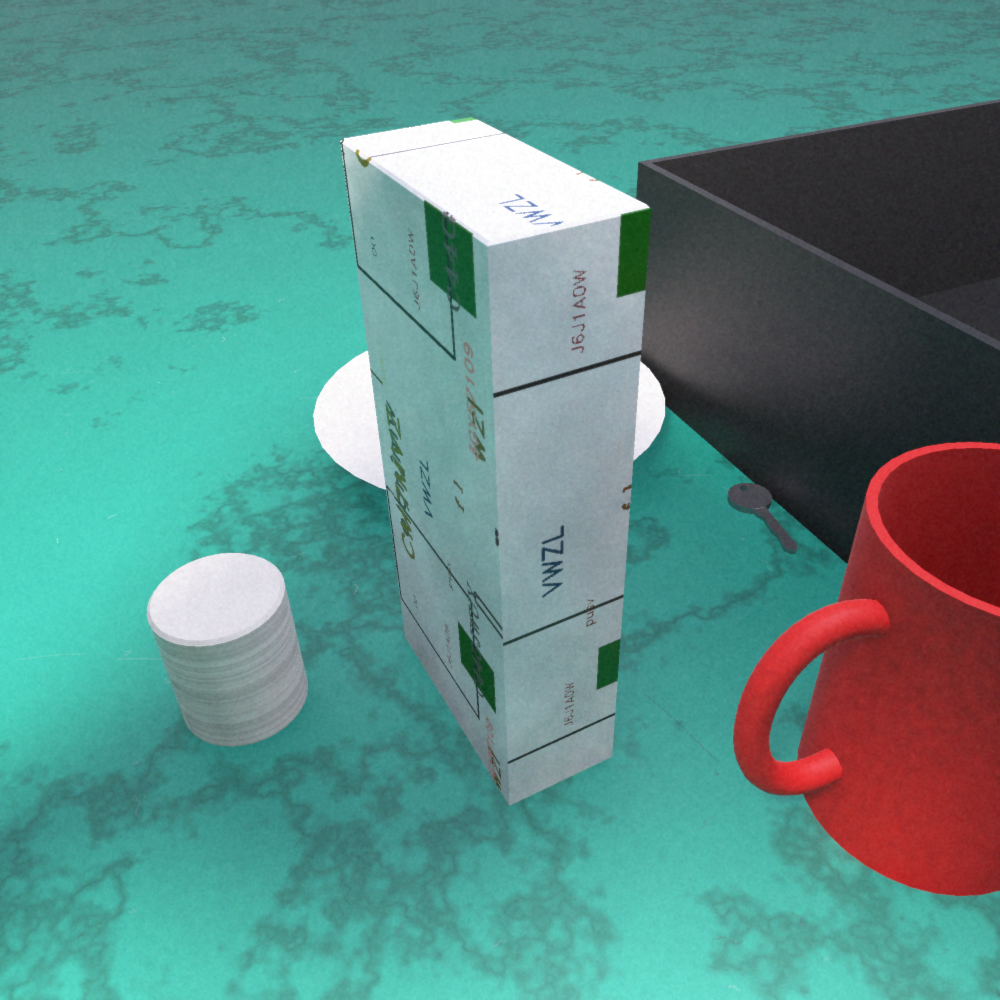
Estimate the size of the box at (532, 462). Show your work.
Actual size ~ 20.5 cm
Edge pixels: (488, 126), (574, 774)
Size in pixels = sqrt((574 - 488)**2 + (774 - 126)**2) = 654 px
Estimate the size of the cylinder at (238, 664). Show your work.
Actual size ~ 6.8 cm
Edge pixels: (200, 558), (265, 737)
Size in pixels = sqrt((265 - 200)**2 + (737 - 558)**2) = 190 px
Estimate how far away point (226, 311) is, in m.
0.61
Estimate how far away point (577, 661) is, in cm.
27.5
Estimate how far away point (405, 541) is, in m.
0.32
